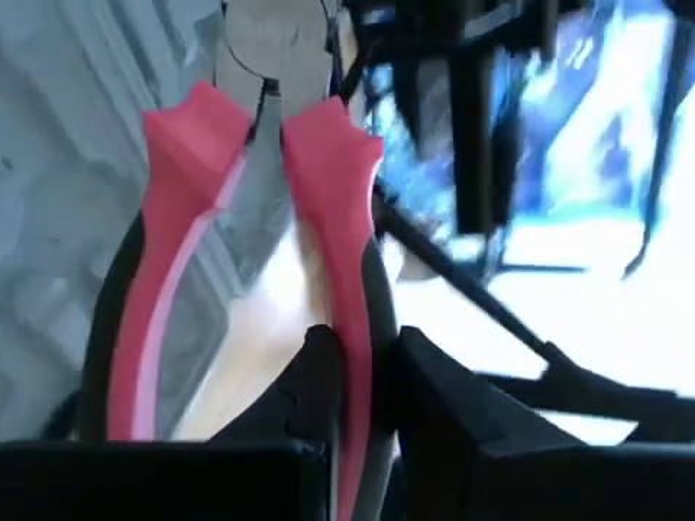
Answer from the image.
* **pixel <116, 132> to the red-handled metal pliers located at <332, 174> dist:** 0.145 m
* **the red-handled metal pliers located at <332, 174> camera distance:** 0.089 m
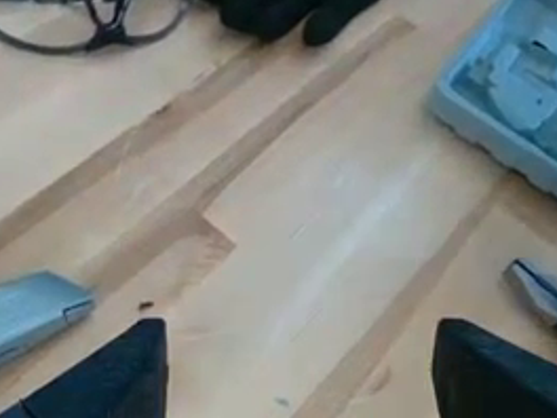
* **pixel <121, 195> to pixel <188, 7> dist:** 0.157 m
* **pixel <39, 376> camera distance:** 0.271 m
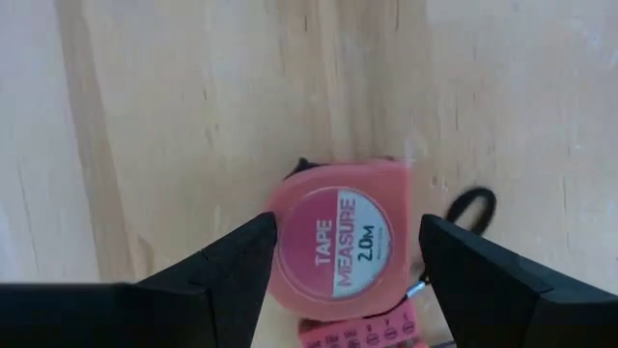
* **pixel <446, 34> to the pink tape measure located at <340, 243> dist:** 0.096 m
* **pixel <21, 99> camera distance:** 0.116 m
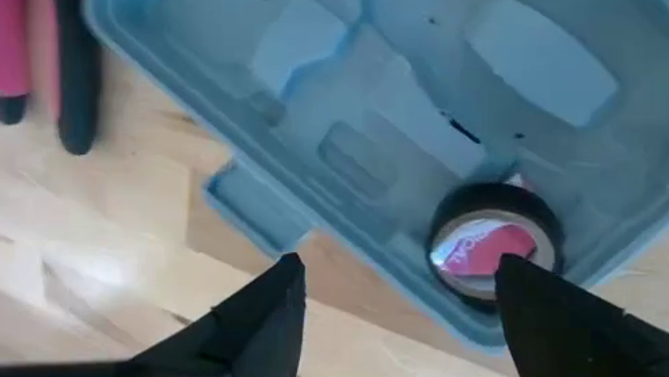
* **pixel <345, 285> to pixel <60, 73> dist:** 0.158 m
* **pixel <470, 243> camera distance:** 0.134 m
